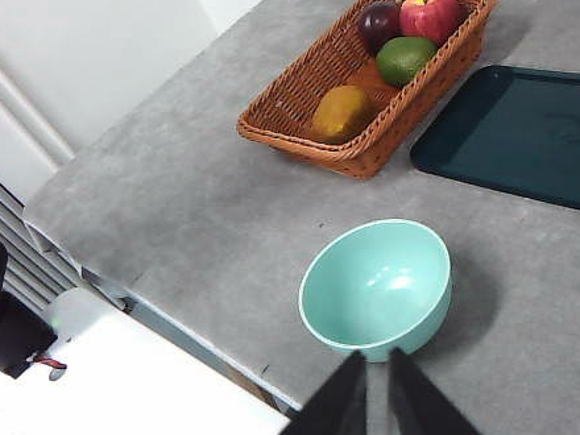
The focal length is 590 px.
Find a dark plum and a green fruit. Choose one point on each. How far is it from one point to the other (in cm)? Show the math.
Dark plum: at (378, 27), depth ≈ 69.2 cm
Green fruit: at (405, 59), depth ≈ 63.6 cm
Offset in the image plane ≈ 6.1 cm
Depth offset = 69.2 − 63.6 = 5.6 cm
Distance = √(offset in the image plane² + depth offset²) = √(6.1² + 5.6²) = 8.3 cm
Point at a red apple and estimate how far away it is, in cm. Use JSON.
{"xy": [430, 11], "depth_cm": 64.8}
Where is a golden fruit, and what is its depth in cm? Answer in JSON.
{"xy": [340, 114], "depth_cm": 61.0}
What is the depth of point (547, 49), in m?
0.654
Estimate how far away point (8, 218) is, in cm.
145.4
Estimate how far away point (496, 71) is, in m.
0.652
